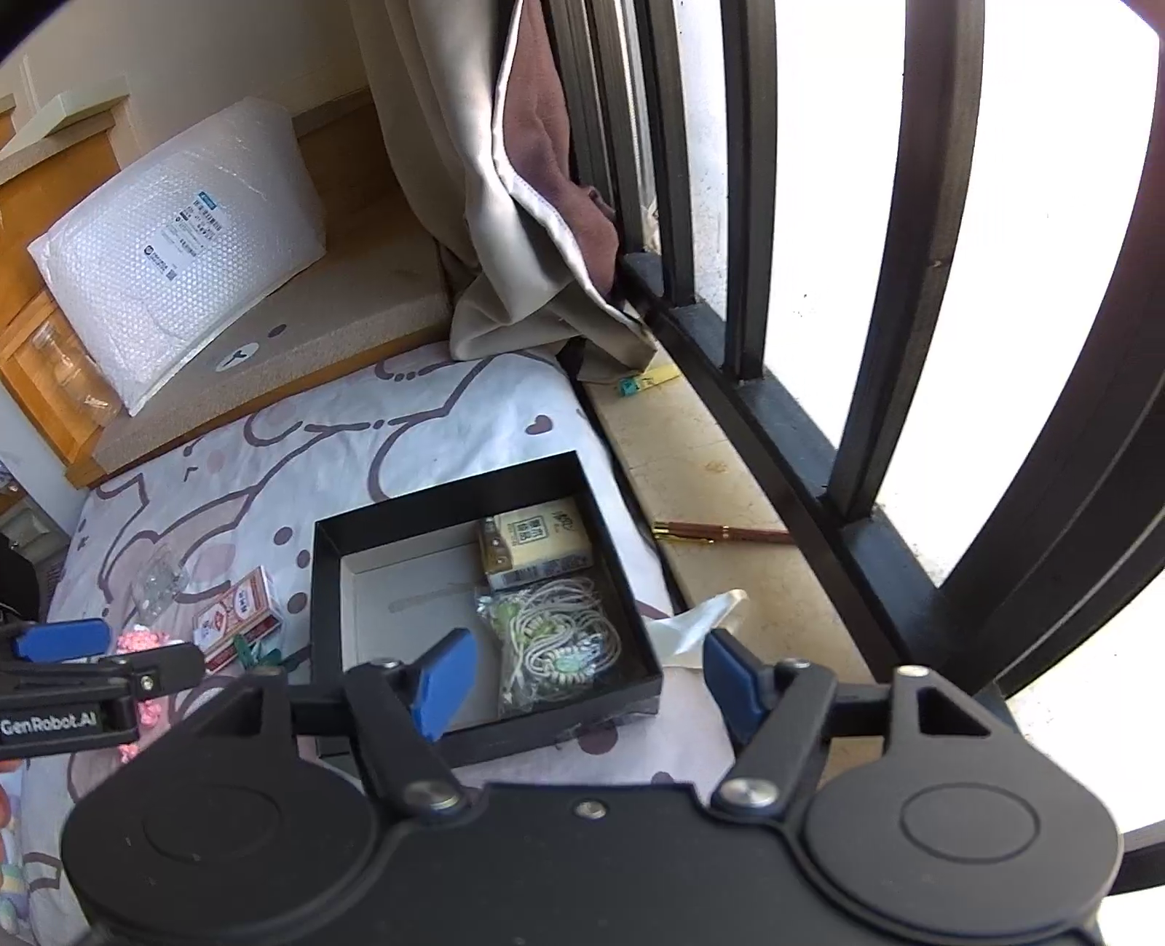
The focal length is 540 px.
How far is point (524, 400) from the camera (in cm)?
51.6
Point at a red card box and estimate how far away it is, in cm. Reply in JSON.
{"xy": [236, 613], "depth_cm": 36.3}
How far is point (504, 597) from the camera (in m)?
0.361
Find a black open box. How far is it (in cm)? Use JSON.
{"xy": [326, 567], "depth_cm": 34.7}
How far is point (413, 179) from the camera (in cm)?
61.2
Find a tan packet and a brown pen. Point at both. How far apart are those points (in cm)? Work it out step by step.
Tan packet: pixel (536, 549), depth ≈ 37.0 cm
Brown pen: pixel (721, 533), depth ≈ 45.0 cm
Offset in the image plane ≈ 14.8 cm
Depth offset = 45.0 − 37.0 = 8.0 cm
Distance = √(offset in the image plane² + depth offset²) = √(14.8² + 8.0²) = 16.8 cm
